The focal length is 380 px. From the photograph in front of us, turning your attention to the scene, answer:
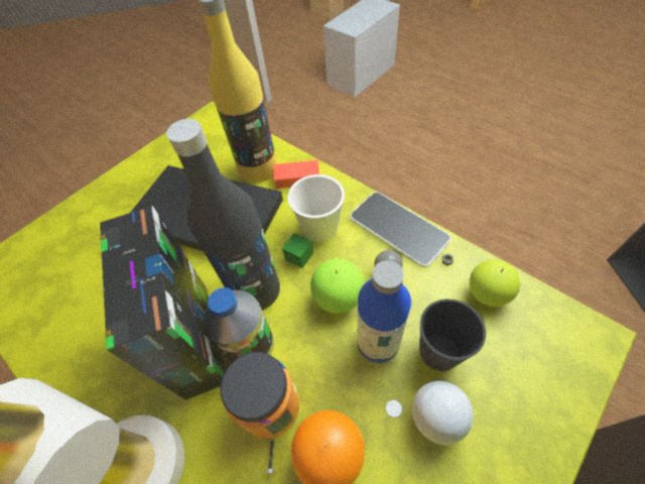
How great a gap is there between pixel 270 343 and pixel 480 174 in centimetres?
169.7

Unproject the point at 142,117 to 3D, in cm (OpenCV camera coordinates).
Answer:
(-110.3, -76.3, 235.3)

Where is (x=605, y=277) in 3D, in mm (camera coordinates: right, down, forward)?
(1139, 144, 1546)

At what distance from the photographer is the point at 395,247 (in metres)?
0.602

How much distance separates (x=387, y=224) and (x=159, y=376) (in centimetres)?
39.3

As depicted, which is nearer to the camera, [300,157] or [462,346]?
[462,346]

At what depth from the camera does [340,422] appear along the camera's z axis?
16.15 inches

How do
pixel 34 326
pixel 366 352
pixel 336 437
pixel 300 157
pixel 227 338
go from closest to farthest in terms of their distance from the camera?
pixel 336 437 < pixel 227 338 < pixel 366 352 < pixel 34 326 < pixel 300 157

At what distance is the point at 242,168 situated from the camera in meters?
0.688

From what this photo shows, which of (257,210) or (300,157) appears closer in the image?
(257,210)

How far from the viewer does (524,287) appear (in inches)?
21.90

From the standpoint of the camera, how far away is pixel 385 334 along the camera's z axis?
42.4 cm

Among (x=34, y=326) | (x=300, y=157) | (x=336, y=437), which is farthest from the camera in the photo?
(x=300, y=157)

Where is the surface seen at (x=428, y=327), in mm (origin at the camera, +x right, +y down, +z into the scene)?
(138, 111, 499)

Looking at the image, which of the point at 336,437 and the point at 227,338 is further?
the point at 227,338

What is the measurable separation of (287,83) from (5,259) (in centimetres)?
211.1

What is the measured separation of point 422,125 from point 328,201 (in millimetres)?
1711

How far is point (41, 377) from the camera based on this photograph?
0.529 meters

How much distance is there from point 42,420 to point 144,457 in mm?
159

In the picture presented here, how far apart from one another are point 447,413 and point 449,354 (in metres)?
0.108

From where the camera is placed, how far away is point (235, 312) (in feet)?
1.405

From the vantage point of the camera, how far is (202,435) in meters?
0.474

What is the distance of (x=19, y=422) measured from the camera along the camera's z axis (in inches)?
10.40
